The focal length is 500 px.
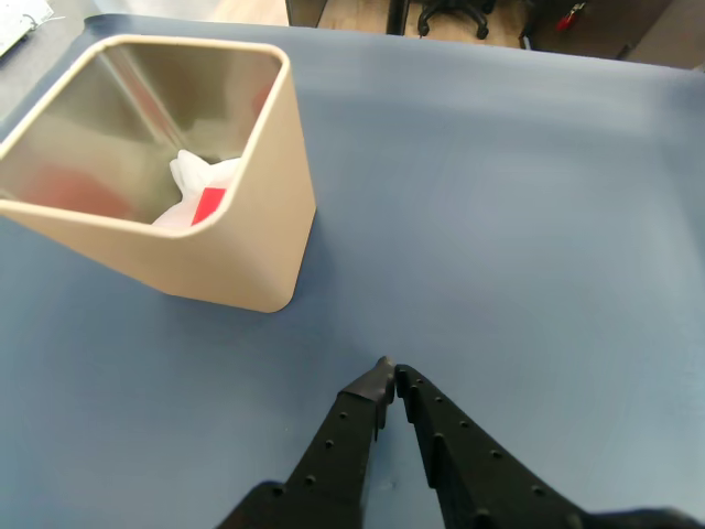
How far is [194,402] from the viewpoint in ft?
0.59

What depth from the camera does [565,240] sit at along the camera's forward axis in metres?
0.21

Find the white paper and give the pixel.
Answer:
[197, 176]

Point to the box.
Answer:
(237, 259)

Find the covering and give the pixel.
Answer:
(528, 220)

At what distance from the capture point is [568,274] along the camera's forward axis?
0.20 meters

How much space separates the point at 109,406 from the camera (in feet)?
0.59

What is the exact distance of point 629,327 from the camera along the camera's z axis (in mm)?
187

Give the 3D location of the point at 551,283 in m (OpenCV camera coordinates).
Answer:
(0.089, 0.014, 0.199)

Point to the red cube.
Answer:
(208, 204)

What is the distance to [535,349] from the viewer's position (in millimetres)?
186

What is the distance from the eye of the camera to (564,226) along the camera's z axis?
21.2cm

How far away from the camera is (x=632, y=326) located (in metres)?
0.19
